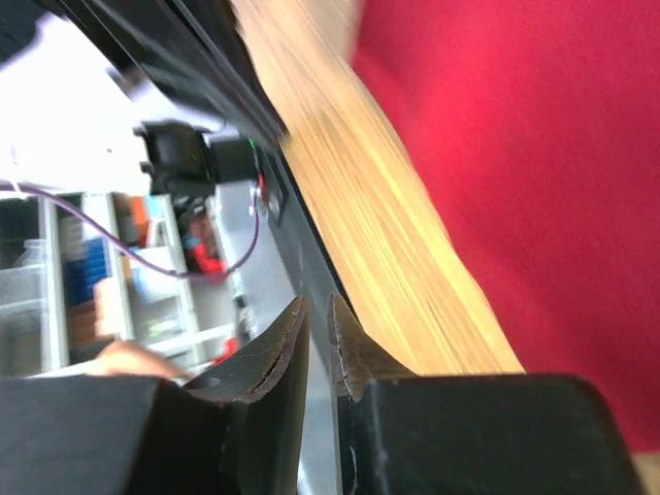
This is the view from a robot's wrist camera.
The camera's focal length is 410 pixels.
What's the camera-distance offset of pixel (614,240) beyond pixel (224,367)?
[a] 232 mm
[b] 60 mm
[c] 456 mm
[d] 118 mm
b
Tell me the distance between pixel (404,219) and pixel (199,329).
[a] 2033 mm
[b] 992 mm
a
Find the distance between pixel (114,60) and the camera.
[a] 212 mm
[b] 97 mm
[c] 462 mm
a
